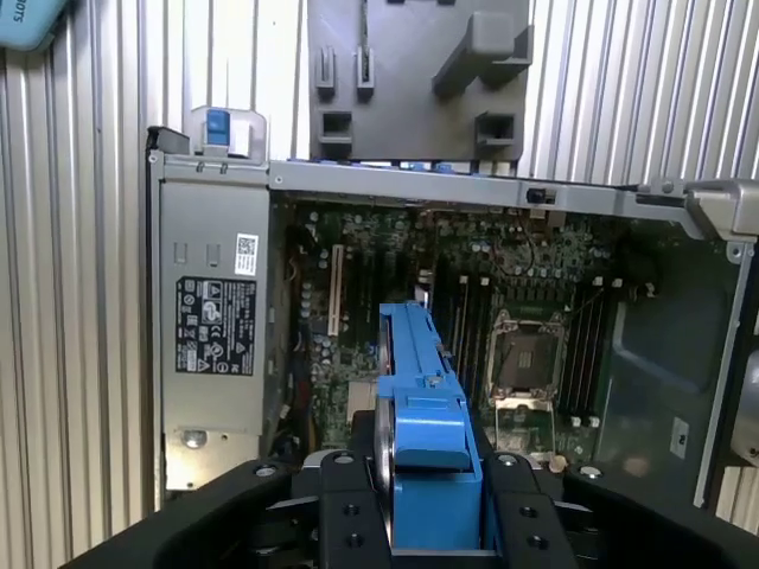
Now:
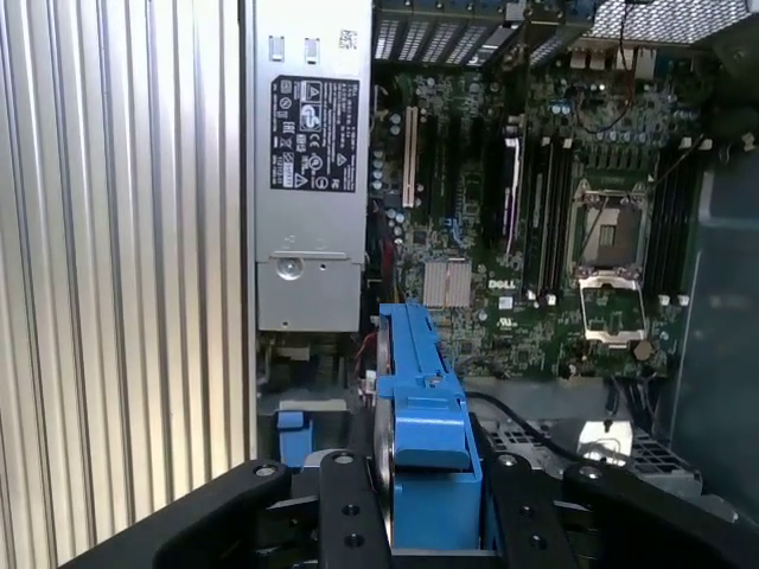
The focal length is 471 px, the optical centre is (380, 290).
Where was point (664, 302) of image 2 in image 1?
[576, 424]
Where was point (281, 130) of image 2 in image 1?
[185, 323]
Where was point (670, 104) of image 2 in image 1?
[586, 242]
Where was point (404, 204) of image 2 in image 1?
[330, 332]
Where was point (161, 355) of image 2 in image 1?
[104, 453]
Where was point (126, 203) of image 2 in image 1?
[72, 316]
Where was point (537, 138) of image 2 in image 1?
[458, 273]
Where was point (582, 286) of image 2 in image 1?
[499, 406]
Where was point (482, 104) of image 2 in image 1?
[406, 240]
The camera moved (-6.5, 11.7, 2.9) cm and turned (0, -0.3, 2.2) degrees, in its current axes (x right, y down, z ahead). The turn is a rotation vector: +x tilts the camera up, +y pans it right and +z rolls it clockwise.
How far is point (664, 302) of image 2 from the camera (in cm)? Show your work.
Same point in image 1: (576, 424)
Lens distortion: small
Without the rotation = (576, 424) rotated by (0, 0.3, -2.2) degrees = (584, 417)
Shift in y = 417 - 302 = 115 px
Pixels from centre = 417 - 290 = 127 px
Depth = (focal length * move down - pixels from centre * move ahead) / shift = (471 * 11.7 - 127 * 2.9) / 115 = (5510.7 - 368.3) / 115 = 5142.4 / 115 = 44.7 cm
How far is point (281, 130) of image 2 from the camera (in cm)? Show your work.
Same point in image 1: (185, 323)
Lens distortion: small
Without the rotation = (185, 323) rotated by (0, 0.3, -2.2) degrees = (189, 330)
Shift in y = 330 - 130 = 200 px
Pixels from centre = 330 - 290 = 40 px
Depth = (focal length * move down - pixels from centre * move ahead) / shift = (471 * 11.7 - 40 * 2.9) / 200 = (5510.7 - 116) / 200 = 5394.7 / 200 = 27.0 cm
